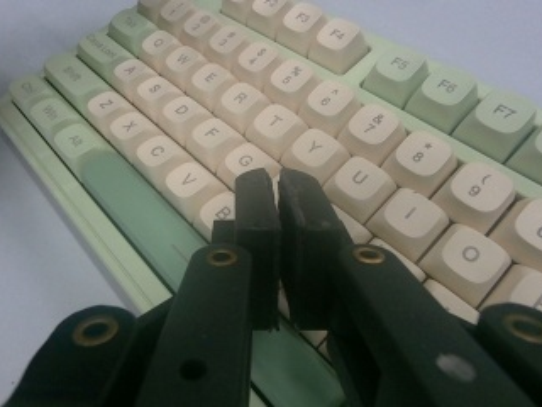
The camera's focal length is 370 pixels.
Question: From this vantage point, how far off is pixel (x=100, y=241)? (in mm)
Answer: ~125 mm

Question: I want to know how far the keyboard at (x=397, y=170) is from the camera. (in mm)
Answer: ~120 mm

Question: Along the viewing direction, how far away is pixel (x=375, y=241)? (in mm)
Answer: ~113 mm

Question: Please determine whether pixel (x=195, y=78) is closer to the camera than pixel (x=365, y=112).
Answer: no

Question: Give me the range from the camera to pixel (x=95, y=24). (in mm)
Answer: ~235 mm

